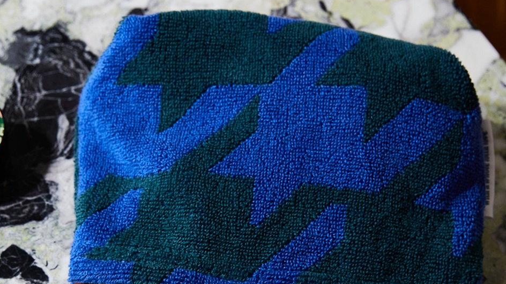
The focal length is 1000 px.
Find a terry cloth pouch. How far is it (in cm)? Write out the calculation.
Pixel: (281, 175)
Opposite edges: (78, 129), (481, 219)
Size in the image = √((481 - 78)² + (219 - 129)²) = 413 px
True size ≈ 22.7 cm
Distance from the camera = focal length × true size / size in the image = 1000 × 22.7 / 413 = 55.0 cm
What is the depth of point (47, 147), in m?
0.62
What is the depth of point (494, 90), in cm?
65.3
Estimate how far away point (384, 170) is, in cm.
54.5
